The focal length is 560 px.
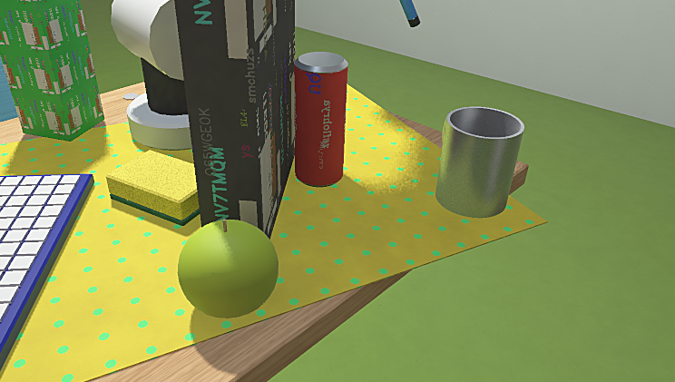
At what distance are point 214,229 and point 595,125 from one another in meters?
2.554

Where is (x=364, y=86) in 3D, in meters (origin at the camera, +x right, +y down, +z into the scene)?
(0.139, -0.548, 2.923)

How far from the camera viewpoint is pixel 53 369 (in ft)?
1.252

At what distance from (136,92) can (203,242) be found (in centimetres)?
48.9

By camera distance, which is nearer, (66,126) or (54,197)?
(54,197)

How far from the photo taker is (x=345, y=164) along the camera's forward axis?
2.103ft

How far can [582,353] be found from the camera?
4.678ft

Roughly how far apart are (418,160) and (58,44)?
43.2cm

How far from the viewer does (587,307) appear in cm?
157.0

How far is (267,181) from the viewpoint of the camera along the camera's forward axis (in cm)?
47.9

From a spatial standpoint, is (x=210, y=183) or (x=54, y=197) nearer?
(x=210, y=183)

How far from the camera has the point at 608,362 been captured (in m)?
1.404

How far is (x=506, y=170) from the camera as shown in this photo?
536mm

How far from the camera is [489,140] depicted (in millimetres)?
512

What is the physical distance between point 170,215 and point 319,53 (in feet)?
0.712

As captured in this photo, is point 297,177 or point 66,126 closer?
point 297,177

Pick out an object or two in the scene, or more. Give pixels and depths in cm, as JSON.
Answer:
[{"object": "mug", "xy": [478, 161], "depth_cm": 52.5}, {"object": "can", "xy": [319, 117], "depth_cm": 54.9}, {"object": "sponge", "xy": [157, 187], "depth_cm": 53.2}]

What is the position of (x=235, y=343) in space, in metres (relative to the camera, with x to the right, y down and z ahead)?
(-0.076, 0.113, 0.410)
